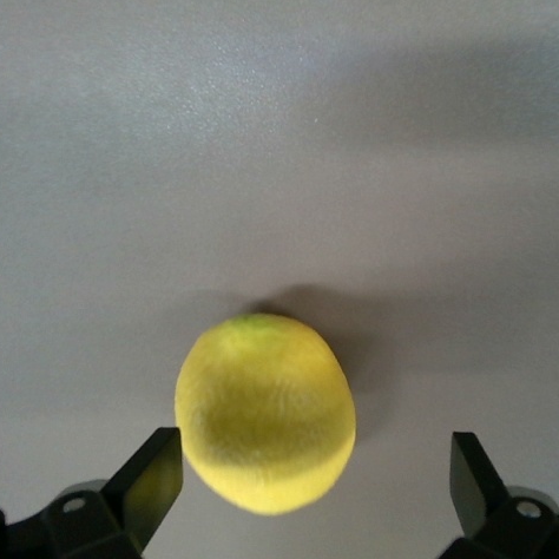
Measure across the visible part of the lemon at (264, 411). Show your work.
Actual span ≈ 7.4 cm
Edge pixels: (242, 316), (287, 511)
Span in the image = √((287 − 242)² + (511 − 316)²) = 200 px
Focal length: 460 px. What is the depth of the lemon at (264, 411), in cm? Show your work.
Depth = focal length × actual span ÷ span in the image = 460 × 7.4 ÷ 200 = 17.0 cm
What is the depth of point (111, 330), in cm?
21.2
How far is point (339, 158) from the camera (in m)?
0.177
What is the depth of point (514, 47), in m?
0.160
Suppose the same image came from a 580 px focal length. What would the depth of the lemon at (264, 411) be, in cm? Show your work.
Depth = focal length × actual span ÷ span in the image = 580 × 7.4 ÷ 200 = 21.5 cm
